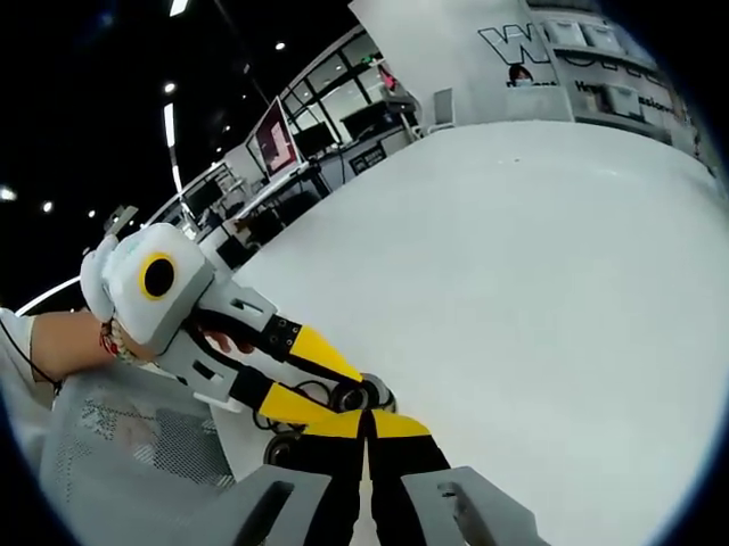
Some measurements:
Q1. Give an estimate of the distance between the wheel near <355, 396> and the spot at <546, 226>.
A1. About 24.3 cm.

Q2. The spot at <226, 258> and the spot at <303, 389>: distance?
A2. I get 361.6 cm.

Q3. What depth would a depth sensor at the camera report for the wheel near <355, 396>?
A3. Depth: 13.9 cm.

Q4. The spot at <226, 258> or the spot at <386, 220>: which one is farther away from the camera?
A4. The spot at <226, 258> is deeper.

Q5. So is the spot at <303, 389> further from the camera than 10 cm, would you say?
A5. Yes.

Q6. Is the spot at <340, 84> farther from the camera than the spot at <546, 226>?
A6. Yes.

